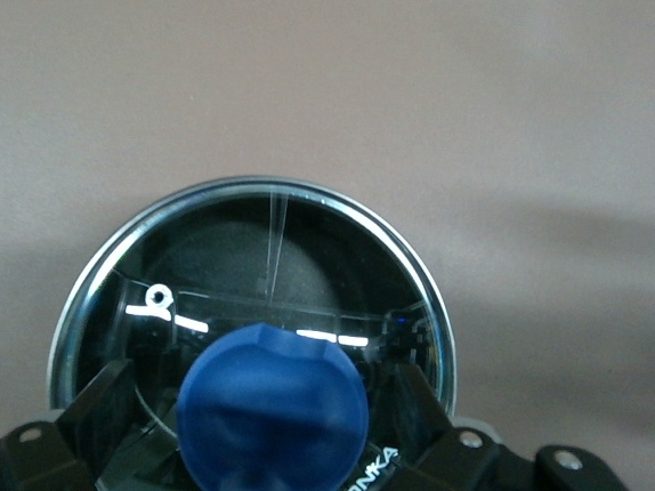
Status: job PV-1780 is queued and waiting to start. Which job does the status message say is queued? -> The queued job is PV-1780.
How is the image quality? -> Slightly soft and grainy
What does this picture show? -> A round, glossy lid with a blue knob and a metal rim sits against a plain greyish-brown surface, with black gripper parts at the bottom edge.
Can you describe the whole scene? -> A dark-looking, see-through or shiny round lid fills the lower part of the view, with bright light reflections on its surface. A blue knob rises from it, and black gripper parts with visible screws reach in from the bottom left and right. The rest of the view is a plain greyish-brown surface.
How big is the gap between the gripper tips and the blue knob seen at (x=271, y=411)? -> approximately 2.8 cm
